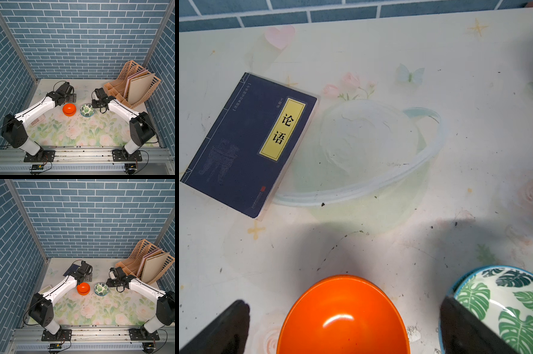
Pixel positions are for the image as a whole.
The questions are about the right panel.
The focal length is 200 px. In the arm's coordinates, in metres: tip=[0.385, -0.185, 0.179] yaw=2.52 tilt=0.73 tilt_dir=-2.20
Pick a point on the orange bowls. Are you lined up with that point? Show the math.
Orange bowls: pixel (342, 317)
Spot straight below the gripper: (343, 263)
Offset right in the picture: about -0.002 m
Offset up in the picture: about -0.053 m
Picture right, in the arm's axes = (cos(yaw), sin(yaw)) = (cos(2.52), sin(2.52)) = (-0.813, 0.582)
Picture up, in the arm's axes = (-sin(yaw), cos(yaw)) = (-0.582, -0.813)
Move = offset right * picture right + offset up * picture up = -0.002 * (-0.813, 0.582) + (-0.053) * (-0.582, -0.813) = (0.032, 0.042) m
New position = tip + move = (0.385, -0.185) + (0.032, 0.042) = (0.417, -0.143) m
Distance to move = sqrt(0.032^2 + 0.042^2) = 0.053 m
Lined up (within 0.02 m)? 0.053 >= 0.02, so no
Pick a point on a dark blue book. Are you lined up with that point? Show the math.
Dark blue book: pixel (249, 143)
Spot straight below the gripper: (343, 263)
Offset right in the picture: about -0.134 m
Offset up in the picture: about 0.153 m
Picture right, in the arm's axes = (cos(yaw), sin(yaw)) = (cos(2.52), sin(2.52)) = (-0.813, 0.582)
Picture up, in the arm's axes = (-sin(yaw), cos(yaw)) = (-0.582, -0.813)
Move = offset right * picture right + offset up * picture up = -0.134 * (-0.813, 0.582) + 0.153 * (-0.582, -0.813) = (0.020, -0.202) m
New position = tip + move = (0.385, -0.185) + (0.020, -0.202) = (0.405, -0.387) m
Distance to move = sqrt(0.020^2 + (-0.202)^2) = 0.203 m
Lined up (within 0.02 m)? 0.203 >= 0.02, so no
